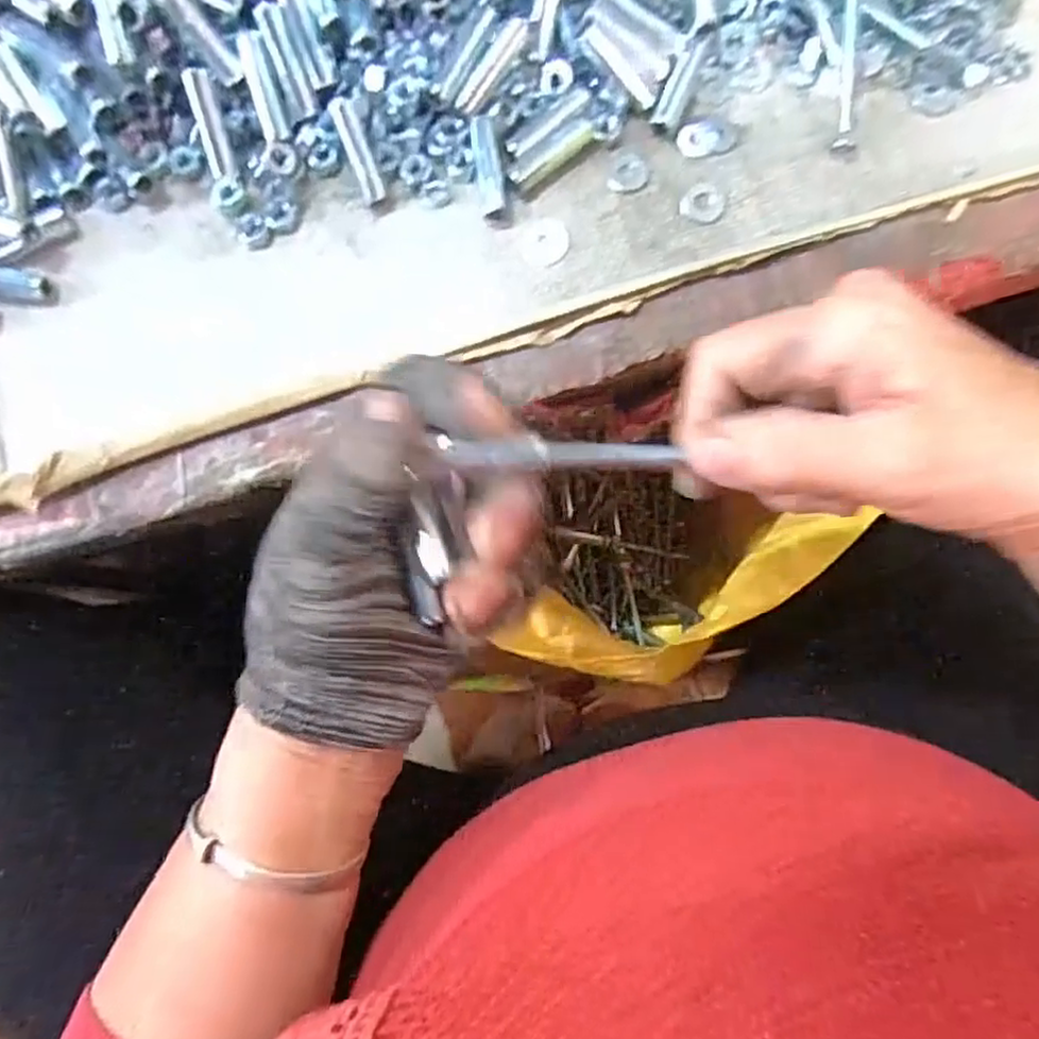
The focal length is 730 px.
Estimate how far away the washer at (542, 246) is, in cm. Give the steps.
Endpoints: (520, 242), (570, 242)
Real size ≈ 2.2 cm
Size in pixels = 570 − 520 = 50 px
Depth = focal length × real size ÷ size in pixels = 730 × 2.2 ÷ 50 = 32.1 cm
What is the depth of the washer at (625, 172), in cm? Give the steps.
Endpoints: (608, 177), (650, 177)
Real size ≈ 1.8 cm
Size in pixels = 650 − 608 = 42 px
Depth = focal length × real size ÷ size in pixels = 730 × 1.8 ÷ 42 = 31.3 cm
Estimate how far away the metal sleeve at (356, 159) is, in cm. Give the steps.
Endpoints: (337, 97), (379, 205)
Real size ≈ 4.9 cm
Size in pixels = √((379 − 337)² + (205 − 97)²) = 116 px
Depth = focal length × real size ÷ size in pixels = 730 × 4.9 ÷ 116 = 30.8 cm
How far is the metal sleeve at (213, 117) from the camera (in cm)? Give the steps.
Endpoints: (192, 67), (227, 179)
Real size ≈ 5.0 cm
Size in pixels = √((227 − 192)² + (179 − 67)²) = 117 px
Depth = focal length × real size ÷ size in pixels = 730 × 5.0 ÷ 117 = 31.2 cm
